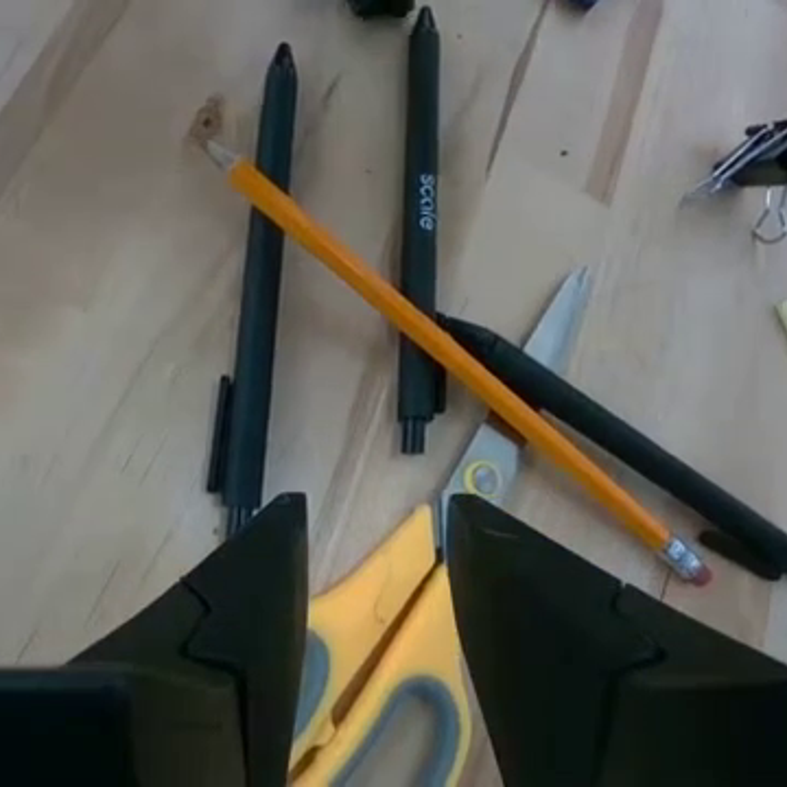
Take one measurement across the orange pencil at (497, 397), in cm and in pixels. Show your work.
True size ≈ 17.9 cm
Edges: (231, 166), (706, 579)
Size in the image = √((706 - 231)² + (579 - 166)²) = 629 px
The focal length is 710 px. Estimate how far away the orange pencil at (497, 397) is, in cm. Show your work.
Depth = focal length × true size / size in the image = 710 × 17.9 / 629 = 20.2 cm
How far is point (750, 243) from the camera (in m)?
0.25
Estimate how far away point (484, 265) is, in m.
0.22
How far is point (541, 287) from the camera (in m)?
0.22
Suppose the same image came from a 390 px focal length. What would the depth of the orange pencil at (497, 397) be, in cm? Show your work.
Depth = focal length × true size / size in the image = 390 × 17.9 / 629 = 11.1 cm
